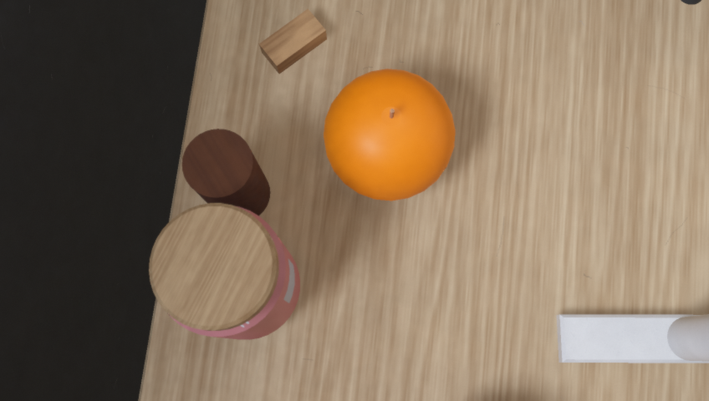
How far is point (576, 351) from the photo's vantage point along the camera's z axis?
1.513 ft

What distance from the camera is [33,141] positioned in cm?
65.2

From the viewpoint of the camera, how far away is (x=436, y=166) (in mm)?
441

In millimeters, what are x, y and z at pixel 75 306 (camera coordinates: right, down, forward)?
(-300, 114, 788)

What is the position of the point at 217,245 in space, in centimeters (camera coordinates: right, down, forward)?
(-6.8, 2.2, 36.8)

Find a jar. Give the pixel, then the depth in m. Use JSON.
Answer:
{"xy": [223, 273], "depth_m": 0.365}

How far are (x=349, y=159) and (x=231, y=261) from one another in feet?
0.349

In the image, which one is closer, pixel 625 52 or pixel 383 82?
pixel 383 82

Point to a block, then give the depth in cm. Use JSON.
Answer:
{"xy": [293, 41], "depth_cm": 50.2}

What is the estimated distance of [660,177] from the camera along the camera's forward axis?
496mm

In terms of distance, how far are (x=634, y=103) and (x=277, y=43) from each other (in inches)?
9.80

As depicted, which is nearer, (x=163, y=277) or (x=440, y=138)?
(x=163, y=277)

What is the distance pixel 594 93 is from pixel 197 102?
0.275 m

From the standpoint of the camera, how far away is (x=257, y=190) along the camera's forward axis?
0.447 metres

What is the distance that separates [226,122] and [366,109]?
12.2cm

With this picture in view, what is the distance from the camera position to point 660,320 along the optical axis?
1.525ft

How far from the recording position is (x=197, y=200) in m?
0.495

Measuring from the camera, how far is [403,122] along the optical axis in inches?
16.78

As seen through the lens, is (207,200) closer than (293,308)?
Yes
